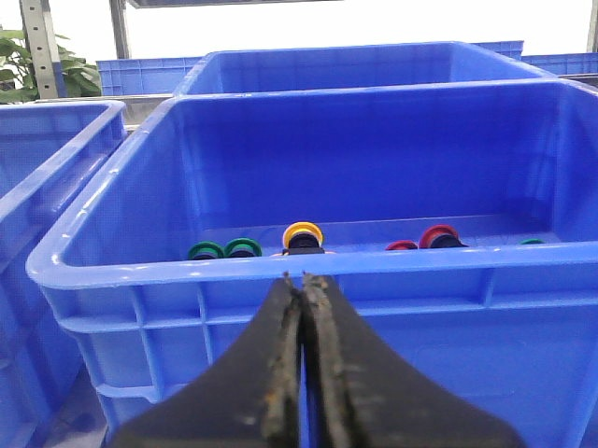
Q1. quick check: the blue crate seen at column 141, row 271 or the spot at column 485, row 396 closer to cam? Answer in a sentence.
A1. The blue crate seen at column 141, row 271 is closer to the camera.

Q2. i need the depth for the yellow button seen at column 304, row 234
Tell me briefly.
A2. Approximately 42.0 cm.

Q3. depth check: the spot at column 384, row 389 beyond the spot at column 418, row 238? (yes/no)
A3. no

